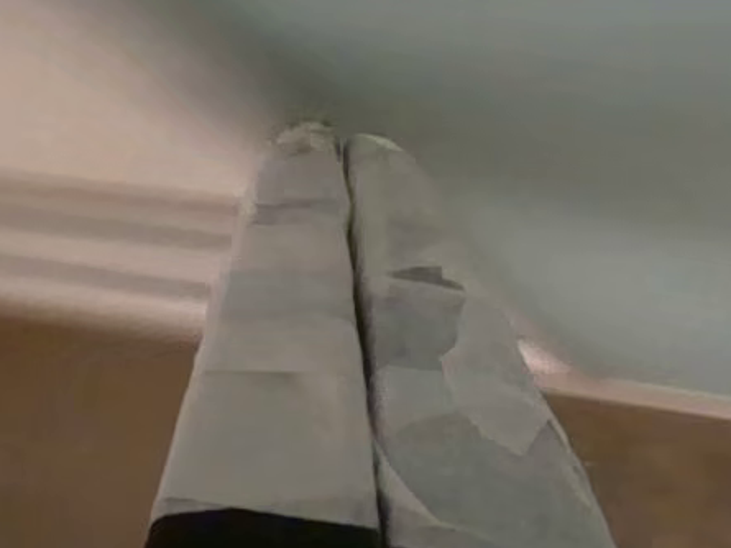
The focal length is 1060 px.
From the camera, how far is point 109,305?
0.87 metres

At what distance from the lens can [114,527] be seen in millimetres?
907

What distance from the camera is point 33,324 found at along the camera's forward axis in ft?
3.13

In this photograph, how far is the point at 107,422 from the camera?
3.035 feet

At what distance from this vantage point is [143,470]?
0.91 meters
